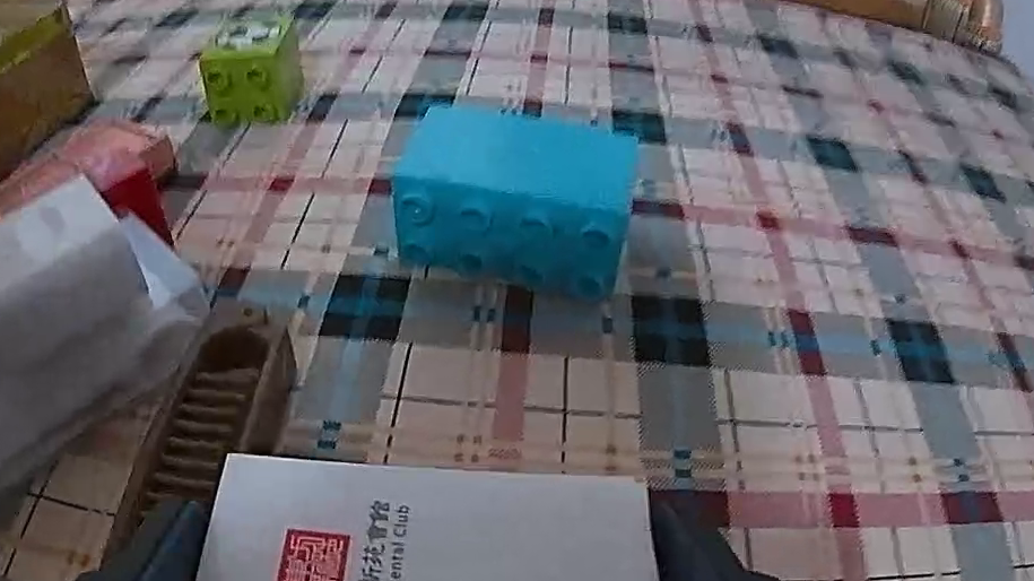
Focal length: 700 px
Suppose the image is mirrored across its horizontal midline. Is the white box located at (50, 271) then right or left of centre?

Left.

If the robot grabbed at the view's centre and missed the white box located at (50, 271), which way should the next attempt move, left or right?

Left.

